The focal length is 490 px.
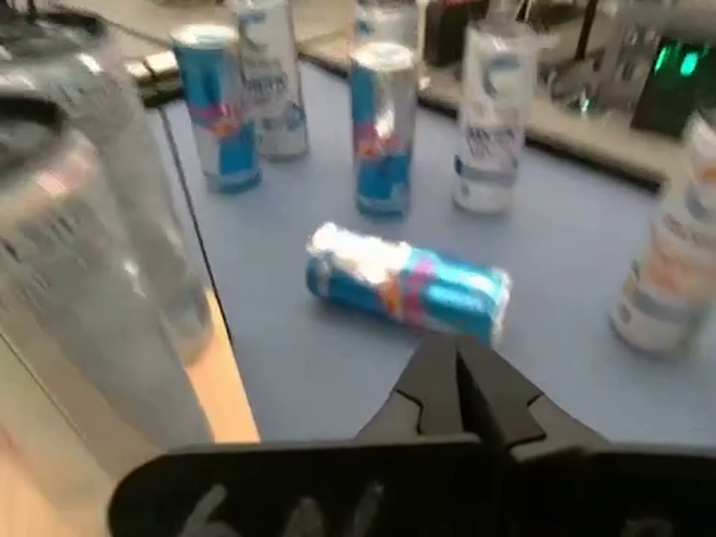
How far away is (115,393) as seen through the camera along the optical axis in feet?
0.478

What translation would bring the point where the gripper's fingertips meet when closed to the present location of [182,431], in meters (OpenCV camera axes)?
(-0.082, 0.037, 0.064)

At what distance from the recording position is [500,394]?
0.234 feet

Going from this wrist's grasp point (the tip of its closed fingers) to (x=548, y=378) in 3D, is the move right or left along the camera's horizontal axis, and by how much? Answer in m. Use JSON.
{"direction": "right", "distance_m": 0.092}

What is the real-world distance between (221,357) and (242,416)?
0.129 feet

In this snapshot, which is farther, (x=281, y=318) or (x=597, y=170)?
(x=597, y=170)

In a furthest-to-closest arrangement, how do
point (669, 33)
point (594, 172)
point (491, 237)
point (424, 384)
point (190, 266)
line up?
point (669, 33), point (594, 172), point (491, 237), point (190, 266), point (424, 384)

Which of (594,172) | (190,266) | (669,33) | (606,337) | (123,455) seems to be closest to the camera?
(123,455)

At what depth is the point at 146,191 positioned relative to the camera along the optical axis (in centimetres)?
19.7

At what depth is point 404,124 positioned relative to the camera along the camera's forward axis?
37.9 cm

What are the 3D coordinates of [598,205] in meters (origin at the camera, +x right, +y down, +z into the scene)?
(0.229, -0.060, 0.435)

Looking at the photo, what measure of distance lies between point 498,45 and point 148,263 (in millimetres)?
277

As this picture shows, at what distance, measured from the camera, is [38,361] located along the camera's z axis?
0.424 feet

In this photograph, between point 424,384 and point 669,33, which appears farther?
point 669,33

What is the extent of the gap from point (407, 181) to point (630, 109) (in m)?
2.853

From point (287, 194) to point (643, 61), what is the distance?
282.4cm

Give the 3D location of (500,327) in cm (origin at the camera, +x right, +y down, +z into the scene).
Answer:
(8.8, 3.6, 28.8)

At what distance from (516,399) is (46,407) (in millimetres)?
128

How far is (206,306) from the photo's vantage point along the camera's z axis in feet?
0.852

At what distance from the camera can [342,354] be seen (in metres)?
0.309

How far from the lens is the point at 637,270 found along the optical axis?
0.947 feet

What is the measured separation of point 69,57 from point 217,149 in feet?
0.931

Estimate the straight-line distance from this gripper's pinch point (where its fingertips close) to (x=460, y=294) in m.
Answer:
0.185

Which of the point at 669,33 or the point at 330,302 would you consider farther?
the point at 669,33

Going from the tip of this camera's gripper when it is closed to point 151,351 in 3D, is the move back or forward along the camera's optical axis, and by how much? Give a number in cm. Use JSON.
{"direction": "forward", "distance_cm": 4.6}

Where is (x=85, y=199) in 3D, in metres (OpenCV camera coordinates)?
(-0.065, -0.017, 0.123)

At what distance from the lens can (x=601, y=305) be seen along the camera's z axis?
32.7cm
